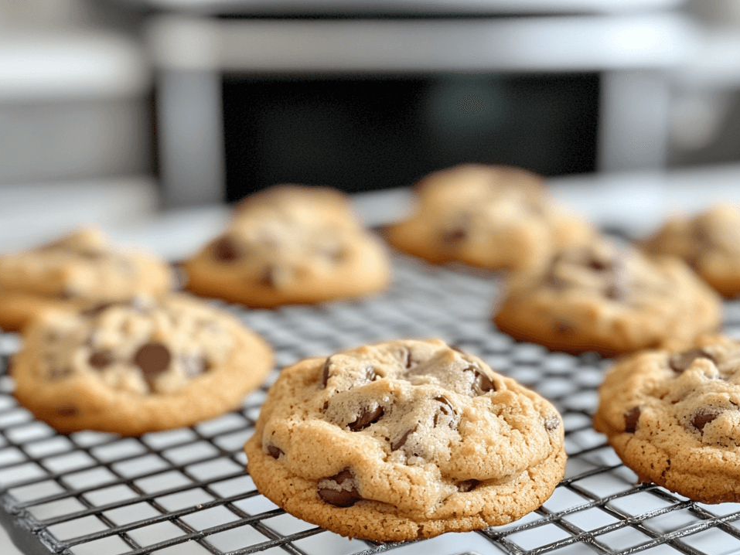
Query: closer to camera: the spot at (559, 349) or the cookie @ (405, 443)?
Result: the cookie @ (405, 443)
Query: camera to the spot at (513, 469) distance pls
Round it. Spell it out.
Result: forty-one centimetres
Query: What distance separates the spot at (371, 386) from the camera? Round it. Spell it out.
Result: forty-two centimetres
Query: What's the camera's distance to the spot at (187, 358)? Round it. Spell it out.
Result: fifty centimetres
